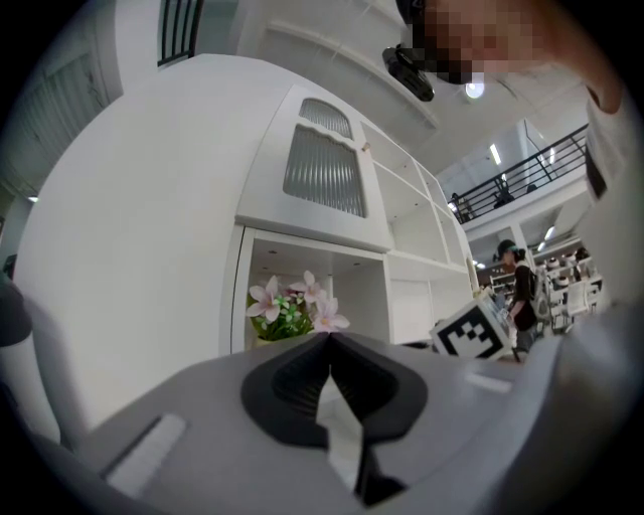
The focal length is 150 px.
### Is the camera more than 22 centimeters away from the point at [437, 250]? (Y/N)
Y.

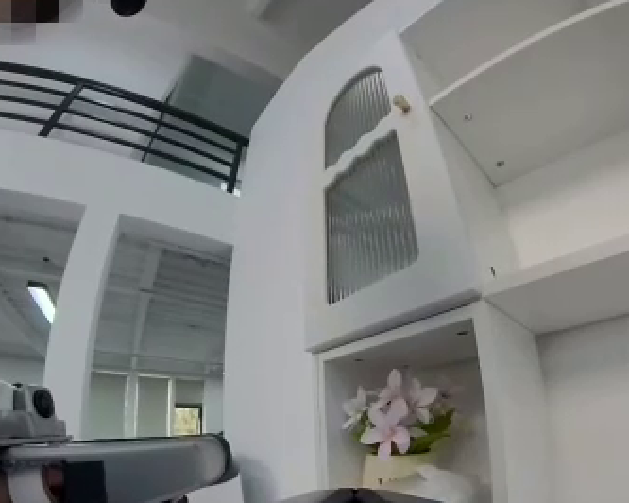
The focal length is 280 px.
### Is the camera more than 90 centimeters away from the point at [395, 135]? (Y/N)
N.

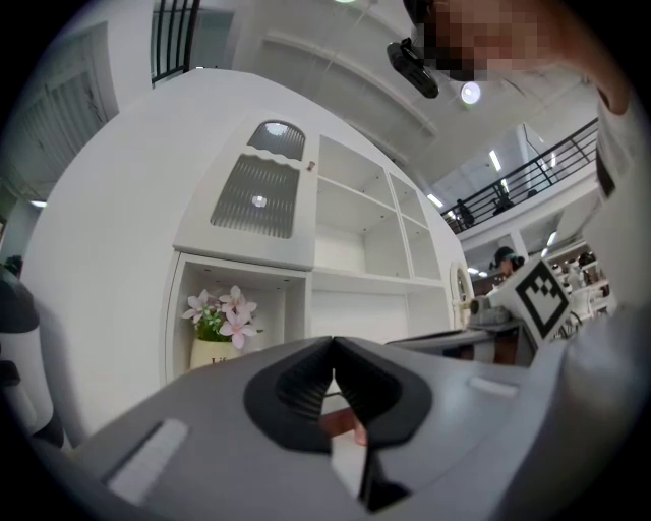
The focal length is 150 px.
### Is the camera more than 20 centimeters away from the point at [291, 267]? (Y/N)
Y.

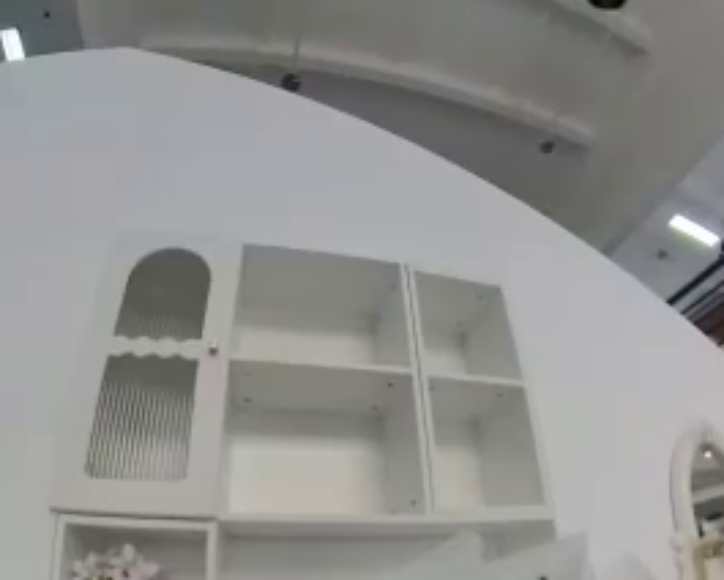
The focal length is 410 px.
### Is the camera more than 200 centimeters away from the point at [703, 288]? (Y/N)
Y.

